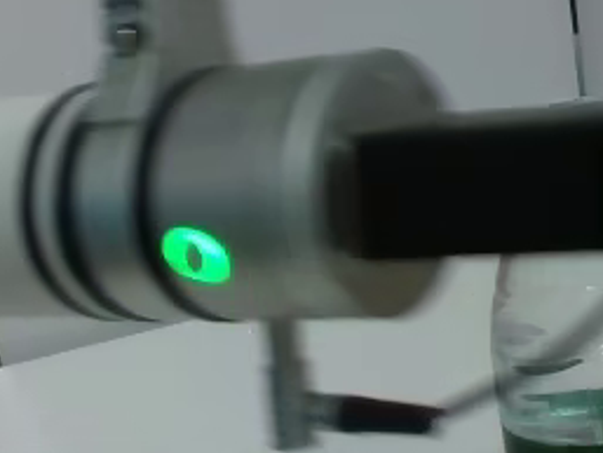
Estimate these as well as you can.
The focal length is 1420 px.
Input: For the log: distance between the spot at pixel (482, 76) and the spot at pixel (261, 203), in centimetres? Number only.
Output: 63.8
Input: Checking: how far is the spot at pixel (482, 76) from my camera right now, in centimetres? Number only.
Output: 91.3
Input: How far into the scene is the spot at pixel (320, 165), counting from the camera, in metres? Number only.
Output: 0.289
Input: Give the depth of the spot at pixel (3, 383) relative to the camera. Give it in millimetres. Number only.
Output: 808
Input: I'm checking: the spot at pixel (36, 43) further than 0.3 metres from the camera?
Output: yes
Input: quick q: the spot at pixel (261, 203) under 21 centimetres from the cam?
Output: no
